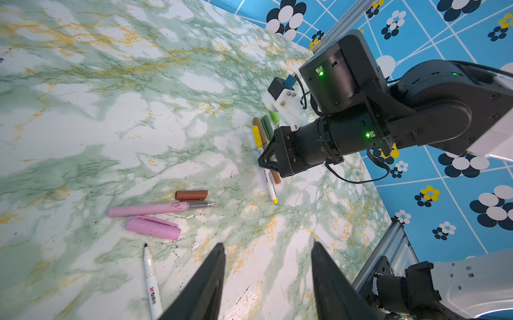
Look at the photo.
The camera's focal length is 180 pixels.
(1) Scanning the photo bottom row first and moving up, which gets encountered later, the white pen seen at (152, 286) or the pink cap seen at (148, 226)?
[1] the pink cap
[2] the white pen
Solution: [1]
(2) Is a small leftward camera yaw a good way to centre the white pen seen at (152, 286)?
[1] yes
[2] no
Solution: [1]
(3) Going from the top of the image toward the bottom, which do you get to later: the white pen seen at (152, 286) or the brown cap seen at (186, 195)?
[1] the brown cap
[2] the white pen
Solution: [2]
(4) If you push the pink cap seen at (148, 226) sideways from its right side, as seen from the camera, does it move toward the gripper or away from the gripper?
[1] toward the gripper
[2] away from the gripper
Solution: [2]
